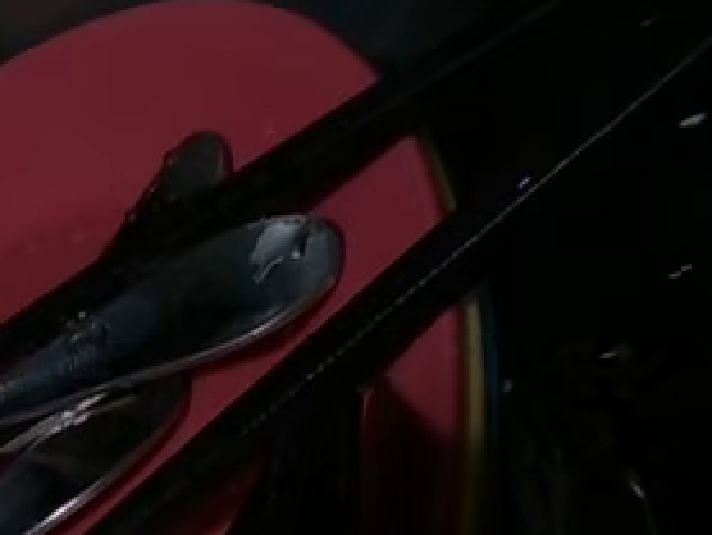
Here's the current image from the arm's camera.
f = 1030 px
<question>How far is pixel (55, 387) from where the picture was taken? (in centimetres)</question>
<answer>15.4</answer>
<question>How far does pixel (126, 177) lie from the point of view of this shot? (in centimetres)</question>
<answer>19.4</answer>
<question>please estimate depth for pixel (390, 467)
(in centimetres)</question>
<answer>10.4</answer>
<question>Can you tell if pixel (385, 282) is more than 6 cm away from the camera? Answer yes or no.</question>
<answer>Yes.</answer>
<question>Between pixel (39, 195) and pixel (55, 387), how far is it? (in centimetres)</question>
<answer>7.0</answer>
